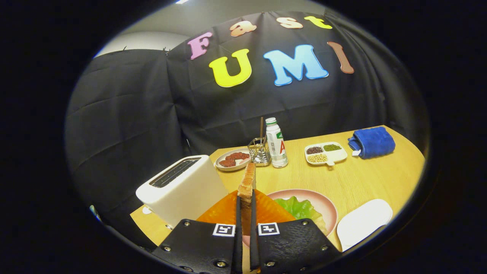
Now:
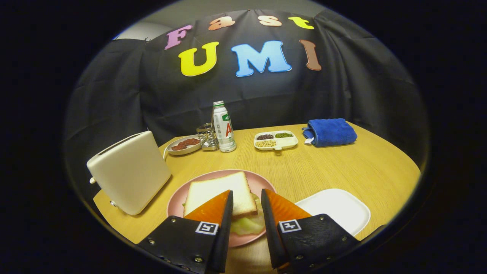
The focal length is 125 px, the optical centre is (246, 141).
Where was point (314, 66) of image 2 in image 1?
[347, 69]
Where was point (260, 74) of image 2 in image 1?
[299, 82]
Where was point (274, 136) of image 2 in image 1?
[323, 149]
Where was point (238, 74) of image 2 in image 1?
[276, 82]
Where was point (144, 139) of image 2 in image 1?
[202, 164]
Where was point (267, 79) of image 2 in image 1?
[307, 86]
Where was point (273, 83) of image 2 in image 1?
[313, 90]
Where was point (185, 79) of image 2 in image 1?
[222, 90]
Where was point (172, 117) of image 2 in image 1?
[213, 128]
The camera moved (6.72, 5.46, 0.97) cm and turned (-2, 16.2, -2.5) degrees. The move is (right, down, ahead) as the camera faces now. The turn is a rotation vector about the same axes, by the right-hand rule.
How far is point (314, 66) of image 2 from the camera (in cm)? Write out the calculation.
Same point in image 1: (347, 69)
Lens distortion: too large to triangulate
Depth: about 62.7 cm
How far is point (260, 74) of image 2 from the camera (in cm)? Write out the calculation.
Same point in image 1: (299, 82)
Lens distortion: too large to triangulate
Depth: about 69.3 cm
